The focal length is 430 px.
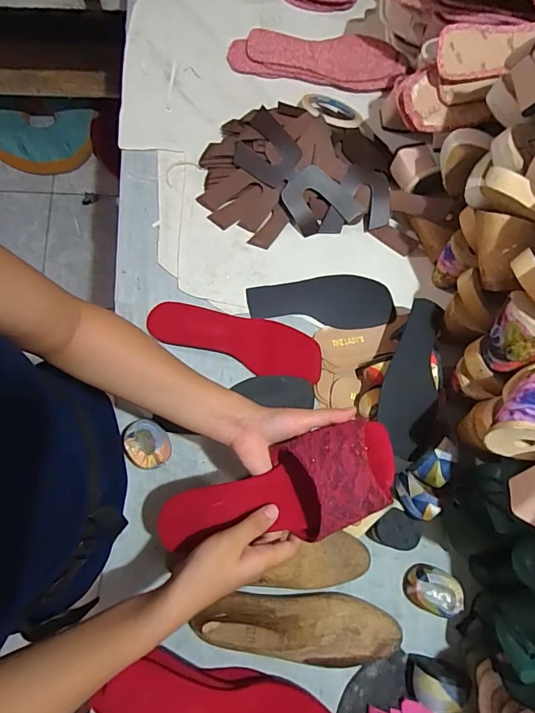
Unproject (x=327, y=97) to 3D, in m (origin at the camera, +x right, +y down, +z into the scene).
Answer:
(0.099, -0.423, 0.702)

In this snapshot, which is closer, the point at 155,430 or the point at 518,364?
the point at 518,364

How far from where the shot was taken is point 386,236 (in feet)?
2.139

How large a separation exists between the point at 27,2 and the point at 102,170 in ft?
1.854

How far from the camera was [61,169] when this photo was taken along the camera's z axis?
149.1cm

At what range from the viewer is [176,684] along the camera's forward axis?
456mm

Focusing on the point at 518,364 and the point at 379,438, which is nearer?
the point at 379,438

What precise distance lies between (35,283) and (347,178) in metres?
0.468

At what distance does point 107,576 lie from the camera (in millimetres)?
507

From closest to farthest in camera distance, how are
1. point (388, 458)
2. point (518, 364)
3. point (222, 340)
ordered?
point (388, 458), point (518, 364), point (222, 340)

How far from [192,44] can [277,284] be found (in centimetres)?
43.8

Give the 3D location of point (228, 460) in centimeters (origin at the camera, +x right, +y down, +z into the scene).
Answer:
(-5.1, 13.6, 56.0)

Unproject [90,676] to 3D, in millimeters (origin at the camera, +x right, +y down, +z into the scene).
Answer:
(-139, 251, 337)

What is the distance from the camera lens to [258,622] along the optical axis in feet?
1.504

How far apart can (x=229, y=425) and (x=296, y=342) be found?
0.665ft

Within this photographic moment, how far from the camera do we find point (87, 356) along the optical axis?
396 millimetres

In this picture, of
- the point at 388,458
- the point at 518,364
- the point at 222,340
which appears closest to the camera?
the point at 388,458

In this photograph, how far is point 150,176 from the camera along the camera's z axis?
0.640m

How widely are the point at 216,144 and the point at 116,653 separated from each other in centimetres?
63.8

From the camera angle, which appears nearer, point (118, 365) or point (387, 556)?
point (118, 365)

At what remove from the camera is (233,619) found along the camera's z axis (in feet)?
1.510

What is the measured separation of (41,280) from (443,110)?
1.759 ft

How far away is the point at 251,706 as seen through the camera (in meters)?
0.461
